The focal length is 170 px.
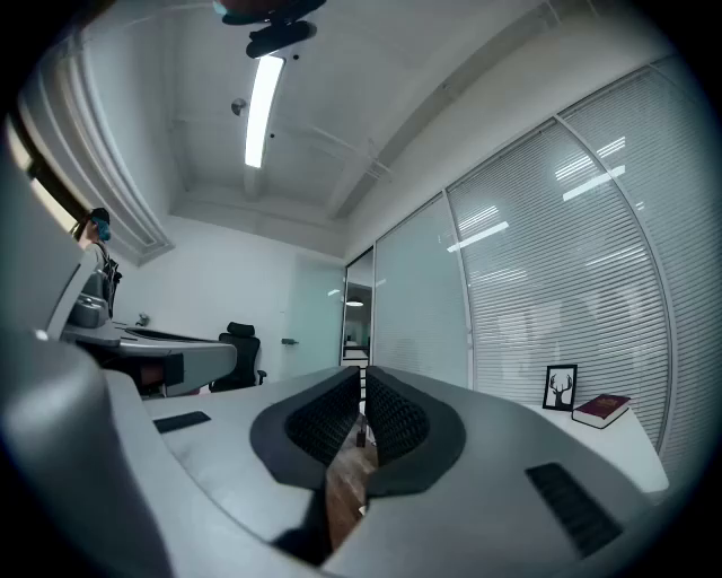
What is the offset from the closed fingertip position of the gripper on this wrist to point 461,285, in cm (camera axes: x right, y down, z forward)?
(67.9, -4.6, 95.2)

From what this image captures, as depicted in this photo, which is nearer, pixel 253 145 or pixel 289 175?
pixel 253 145

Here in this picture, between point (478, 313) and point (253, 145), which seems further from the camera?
point (253, 145)

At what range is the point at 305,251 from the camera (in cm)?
266.1

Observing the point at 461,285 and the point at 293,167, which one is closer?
the point at 461,285

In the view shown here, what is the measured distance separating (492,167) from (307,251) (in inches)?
100.82

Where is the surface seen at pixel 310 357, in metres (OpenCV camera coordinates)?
(-0.746, 1.060, 2.299)

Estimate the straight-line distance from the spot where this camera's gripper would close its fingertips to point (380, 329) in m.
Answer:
1.712

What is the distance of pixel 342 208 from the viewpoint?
3033mm

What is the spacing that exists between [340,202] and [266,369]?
2785mm

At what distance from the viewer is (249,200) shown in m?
2.417

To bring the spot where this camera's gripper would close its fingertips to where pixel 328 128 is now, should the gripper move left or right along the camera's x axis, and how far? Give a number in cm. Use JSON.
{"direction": "left", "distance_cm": 40.1}

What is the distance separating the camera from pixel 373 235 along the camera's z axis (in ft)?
7.246

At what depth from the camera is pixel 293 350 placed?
2219 millimetres

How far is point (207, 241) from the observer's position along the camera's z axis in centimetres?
198.1

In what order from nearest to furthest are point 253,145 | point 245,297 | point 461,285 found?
point 461,285 < point 253,145 < point 245,297

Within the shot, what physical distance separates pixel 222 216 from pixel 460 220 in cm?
322.0

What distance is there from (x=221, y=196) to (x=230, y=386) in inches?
114.32

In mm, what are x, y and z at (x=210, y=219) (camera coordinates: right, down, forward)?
(-2411, -1022, 2080)

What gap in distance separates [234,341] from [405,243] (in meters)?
2.300

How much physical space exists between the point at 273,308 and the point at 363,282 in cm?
151.7

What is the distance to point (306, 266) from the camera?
260.4cm

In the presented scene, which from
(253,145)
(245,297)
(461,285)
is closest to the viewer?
(461,285)

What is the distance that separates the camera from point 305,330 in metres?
2.365

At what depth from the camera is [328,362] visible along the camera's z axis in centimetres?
239.9

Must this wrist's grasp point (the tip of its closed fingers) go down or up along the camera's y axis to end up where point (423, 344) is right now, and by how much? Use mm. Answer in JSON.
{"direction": "down", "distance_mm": 422}

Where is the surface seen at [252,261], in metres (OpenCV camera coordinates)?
(-1.619, -0.333, 2.243)
